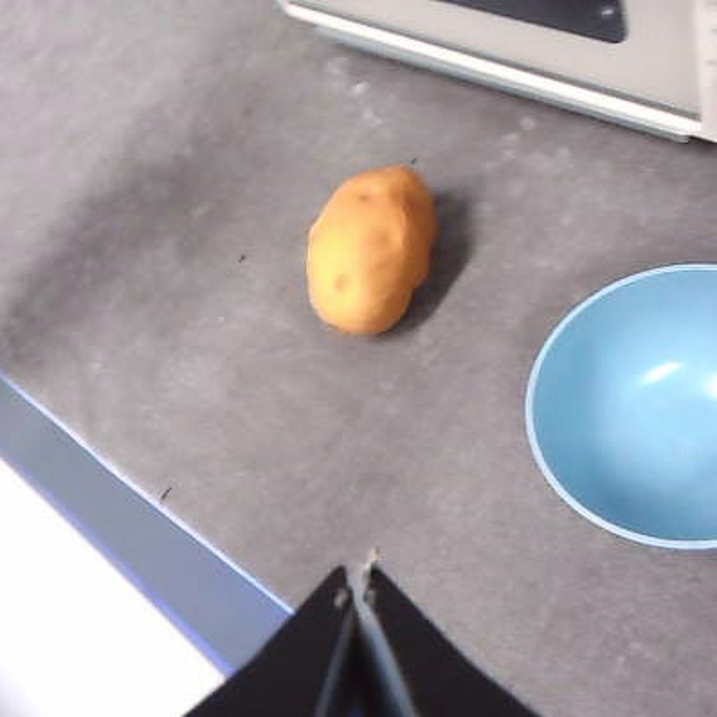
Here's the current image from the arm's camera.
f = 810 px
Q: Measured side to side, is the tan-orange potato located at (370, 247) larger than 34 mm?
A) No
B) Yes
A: B
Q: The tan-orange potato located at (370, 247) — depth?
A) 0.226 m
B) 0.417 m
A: B
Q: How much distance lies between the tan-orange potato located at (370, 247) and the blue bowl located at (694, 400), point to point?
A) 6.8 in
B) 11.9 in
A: A
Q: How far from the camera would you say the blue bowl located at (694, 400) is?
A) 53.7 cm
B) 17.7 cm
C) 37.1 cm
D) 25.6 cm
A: C
